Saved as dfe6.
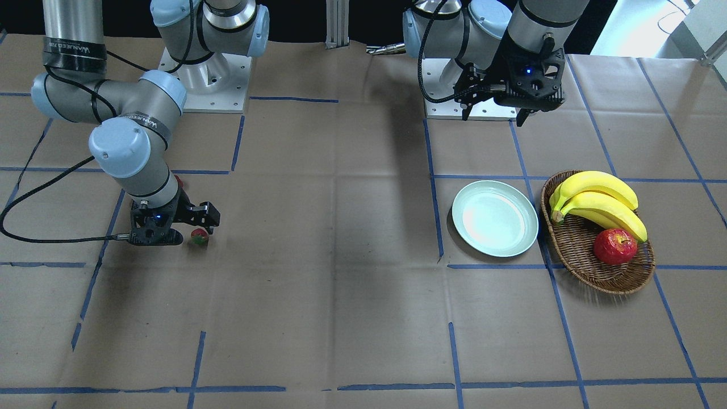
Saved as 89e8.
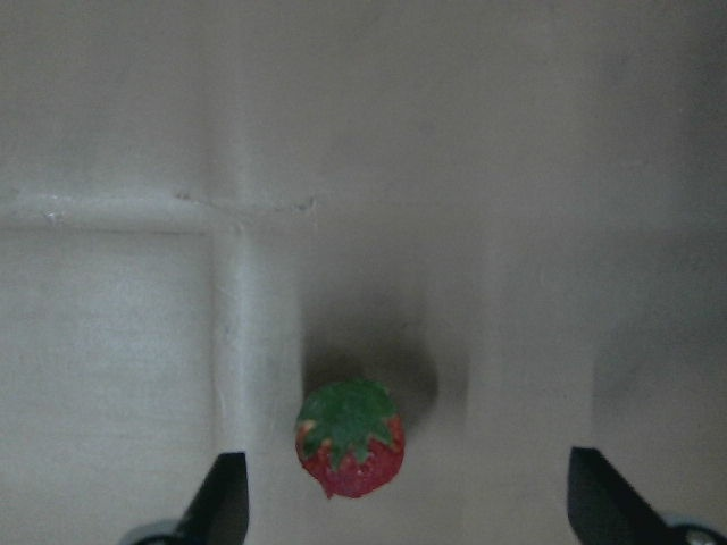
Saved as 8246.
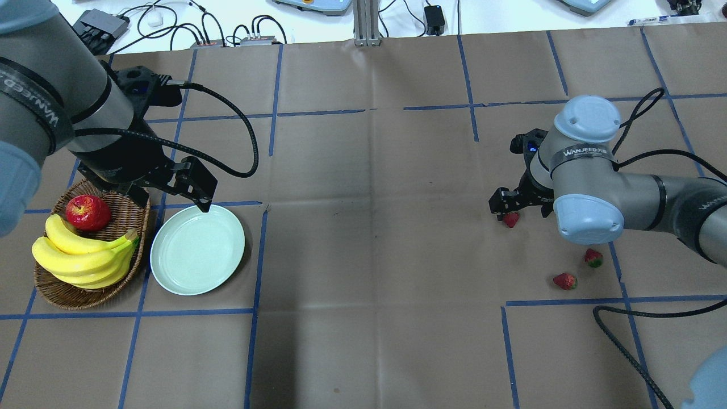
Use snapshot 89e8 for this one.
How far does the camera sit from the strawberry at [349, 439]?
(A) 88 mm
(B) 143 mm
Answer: B
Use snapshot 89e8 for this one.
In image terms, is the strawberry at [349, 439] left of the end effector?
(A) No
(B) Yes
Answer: B
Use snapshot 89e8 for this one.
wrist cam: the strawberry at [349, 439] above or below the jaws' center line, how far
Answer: 15 mm up
